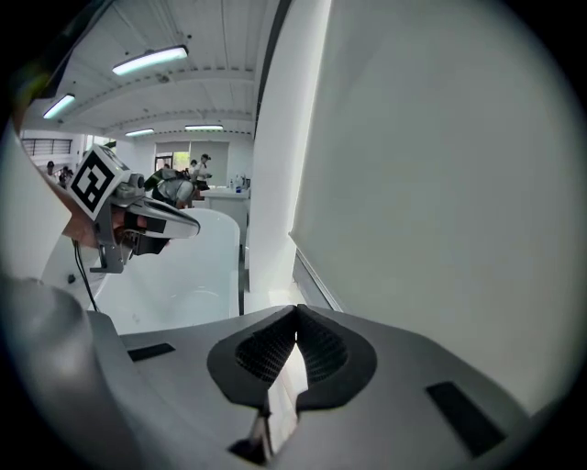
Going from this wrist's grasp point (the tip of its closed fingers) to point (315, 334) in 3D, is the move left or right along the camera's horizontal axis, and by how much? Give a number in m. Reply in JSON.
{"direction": "right", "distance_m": 0.020}

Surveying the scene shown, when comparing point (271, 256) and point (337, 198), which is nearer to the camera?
point (337, 198)

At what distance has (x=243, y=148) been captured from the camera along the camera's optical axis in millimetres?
4325

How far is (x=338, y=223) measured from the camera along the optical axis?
0.27 m

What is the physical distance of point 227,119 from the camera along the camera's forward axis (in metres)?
3.16

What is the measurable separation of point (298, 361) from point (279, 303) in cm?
27.3

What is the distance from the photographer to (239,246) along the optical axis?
760 mm

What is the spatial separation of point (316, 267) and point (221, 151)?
5761 millimetres

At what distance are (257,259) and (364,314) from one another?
479mm

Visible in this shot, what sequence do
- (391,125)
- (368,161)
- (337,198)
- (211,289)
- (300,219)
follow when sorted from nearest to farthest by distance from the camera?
(391,125), (368,161), (337,198), (300,219), (211,289)

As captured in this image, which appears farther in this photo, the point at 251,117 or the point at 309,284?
the point at 251,117

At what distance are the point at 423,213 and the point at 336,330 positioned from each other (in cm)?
15.1

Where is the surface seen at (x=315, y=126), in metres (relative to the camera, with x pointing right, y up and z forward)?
(0.066, 0.353, 0.379)

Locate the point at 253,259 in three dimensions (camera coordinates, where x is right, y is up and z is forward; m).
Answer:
(-0.179, -0.103, 0.575)

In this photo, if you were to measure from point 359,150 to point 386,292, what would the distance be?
23.5 centimetres

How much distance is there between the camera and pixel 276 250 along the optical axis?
59.4cm

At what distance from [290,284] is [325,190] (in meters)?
0.52

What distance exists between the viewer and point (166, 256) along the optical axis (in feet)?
2.41

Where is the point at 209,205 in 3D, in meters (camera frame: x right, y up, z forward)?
(-0.938, 0.329, 1.359)

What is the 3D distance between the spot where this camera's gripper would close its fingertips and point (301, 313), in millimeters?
16

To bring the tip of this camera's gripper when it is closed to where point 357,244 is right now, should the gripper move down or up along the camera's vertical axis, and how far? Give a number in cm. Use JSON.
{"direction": "up", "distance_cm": 3.7}

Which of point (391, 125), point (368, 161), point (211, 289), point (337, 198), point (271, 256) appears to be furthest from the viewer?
point (211, 289)

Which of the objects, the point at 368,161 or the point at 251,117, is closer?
the point at 368,161

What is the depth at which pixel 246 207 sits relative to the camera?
4.821 ft

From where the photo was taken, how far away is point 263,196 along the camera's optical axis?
0.50 m

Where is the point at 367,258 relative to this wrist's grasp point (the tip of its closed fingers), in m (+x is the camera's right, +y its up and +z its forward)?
(0.118, 0.017, 0.093)

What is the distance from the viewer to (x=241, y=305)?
1.821 ft
